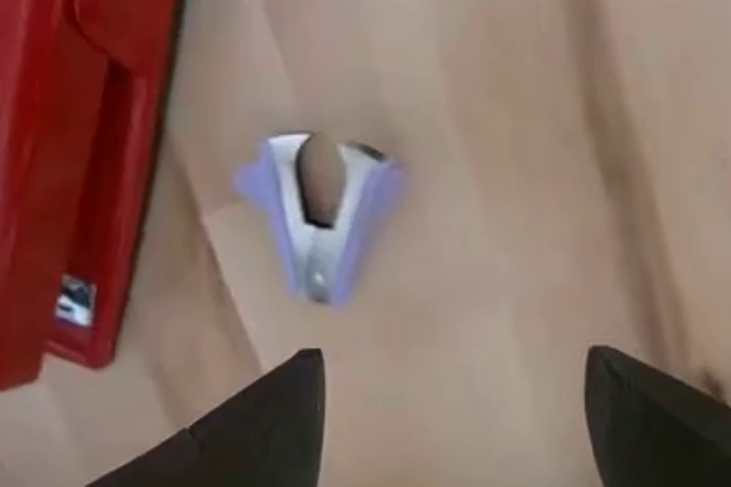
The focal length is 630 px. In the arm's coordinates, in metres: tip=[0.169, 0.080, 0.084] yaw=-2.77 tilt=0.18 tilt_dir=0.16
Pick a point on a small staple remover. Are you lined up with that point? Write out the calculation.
Small staple remover: pixel (318, 260)
Spot straight below the gripper: (492, 229)
Error right in the picture ~ -0.055 m
Error up in the picture ~ -0.010 m
Picture right, in the arm's axes = (cos(yaw), sin(yaw)) = (cos(-2.77), sin(-2.77)) = (-0.932, -0.363)
Picture up, in the arm's axes = (-sin(yaw), cos(yaw)) = (0.363, -0.932)
Move = error right * picture right + error up * picture up = -0.055 * (-0.932, -0.363) + (-0.010) * (0.363, -0.932) = (0.048, 0.029) m
Target = tip + move = (0.169, 0.080) + (0.048, 0.029) = (0.217, 0.109) m
Distance to move = sqrt(0.048**2 + 0.029**2) = 0.056 m
Lined up (within 0.02 m)? 0.056 >= 0.02, so no
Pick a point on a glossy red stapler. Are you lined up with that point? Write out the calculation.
Glossy red stapler: pixel (39, 133)
Spot straight below the gripper: (492, 229)
Error right in the picture ~ -0.113 m
Error up in the picture ~ 0.034 m
Picture right, in the arm's axes = (cos(yaw), sin(yaw)) = (cos(-2.77), sin(-2.77)) = (-0.932, -0.363)
Picture up, in the arm's axes = (-sin(yaw), cos(yaw)) = (0.363, -0.932)
Move = error right * picture right + error up * picture up = -0.113 * (-0.932, -0.363) + 0.034 * (0.363, -0.932) = (0.118, 0.009) m
Target = tip + move = (0.169, 0.080) + (0.118, 0.009) = (0.287, 0.089) m
Distance to move = sqrt(0.118**2 + 0.009**2) = 0.118 m
Lined up (within 0.02 m)? 0.118 >= 0.02, so no
